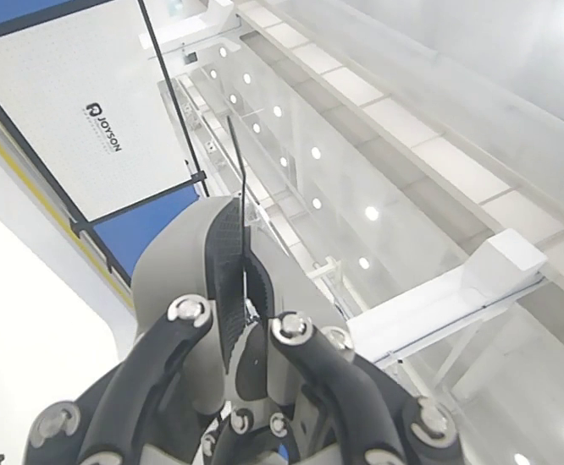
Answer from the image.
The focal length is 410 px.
How far away does pixel (88, 278) sit from the point where this was shot? Round it.
=> Depth: 2.9 m.
Can you tell how far pixel (367, 181) is from the camera? Round it.
=> It's roughly 4.9 m from the lens.
Which has more distance from the camera: pixel (47, 234) or pixel (508, 157)?
=> pixel (508, 157)
Pixel (47, 234) to pixel (301, 198), how far? Round it.
=> The distance is about 4.5 m.
Looking at this photo, what's the depth of pixel (446, 223)? Round it.
=> Maybe 3.9 m.
how far away is pixel (367, 181) from pixel (508, 157)
Round it.
=> That's roughly 1.6 m.
depth of pixel (301, 198)
Round it.
=> Estimated at 6.5 m.
From this vantage point, how far off is pixel (181, 334)? Round it.
=> Pixel (181, 334) sits about 0.1 m away.
